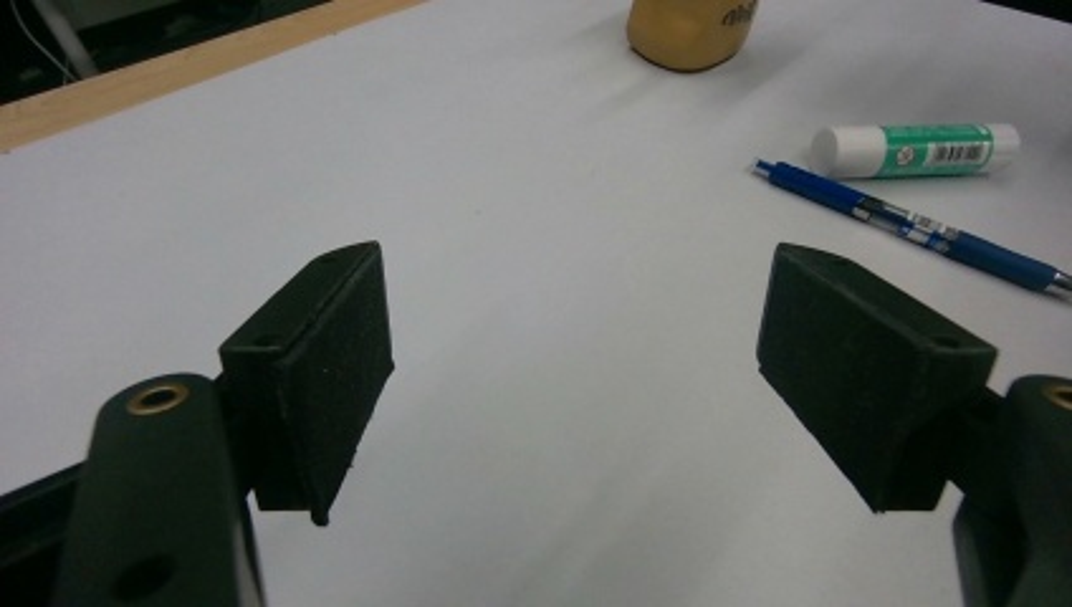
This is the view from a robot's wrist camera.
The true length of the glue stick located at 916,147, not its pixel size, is 10cm.
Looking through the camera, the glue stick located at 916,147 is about 27cm away.
